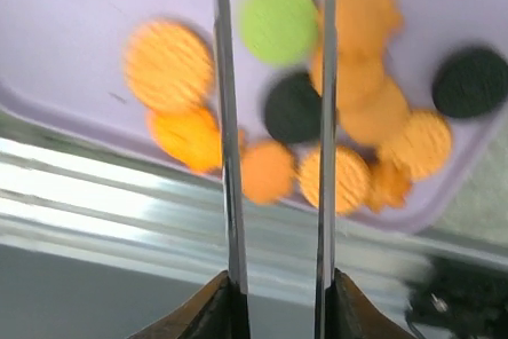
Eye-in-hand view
Query: To tow the green cookie at (279,29) farther from the orange cookie at (169,70), which way should the robot drag it, right or left?
Result: Right.
Query: Suppose someone rolled the green cookie at (279,29) directly at the orange cookie at (169,70). Would it head toward the left or right of the photo?
Result: Left.
